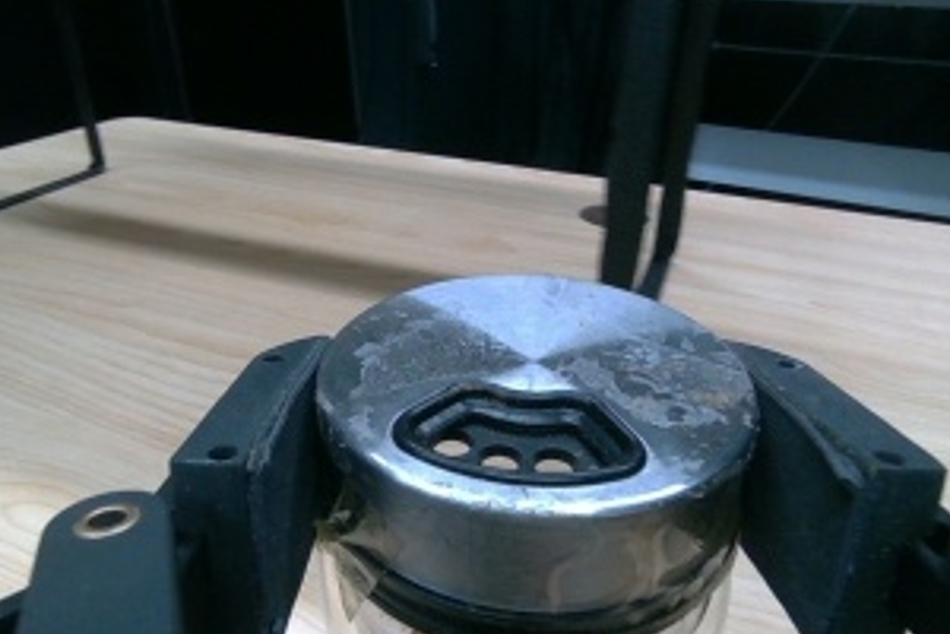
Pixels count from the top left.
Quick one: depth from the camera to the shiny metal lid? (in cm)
about 8.2 cm

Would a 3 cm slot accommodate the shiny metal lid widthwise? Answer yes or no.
no

